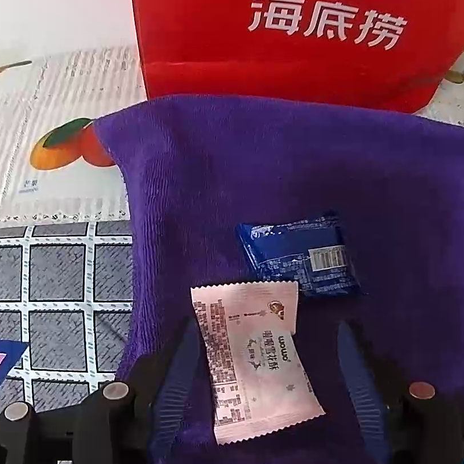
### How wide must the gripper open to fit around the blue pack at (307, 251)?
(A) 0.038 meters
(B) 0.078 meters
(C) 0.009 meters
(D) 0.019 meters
(A) 0.038 meters

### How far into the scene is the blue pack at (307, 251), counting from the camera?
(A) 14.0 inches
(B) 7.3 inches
(B) 7.3 inches

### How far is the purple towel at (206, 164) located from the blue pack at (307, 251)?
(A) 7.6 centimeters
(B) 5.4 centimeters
(A) 7.6 centimeters

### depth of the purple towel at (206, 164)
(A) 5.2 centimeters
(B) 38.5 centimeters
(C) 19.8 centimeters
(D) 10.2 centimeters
(C) 19.8 centimeters

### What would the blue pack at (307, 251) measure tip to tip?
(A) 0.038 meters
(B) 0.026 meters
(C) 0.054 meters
(C) 0.054 meters

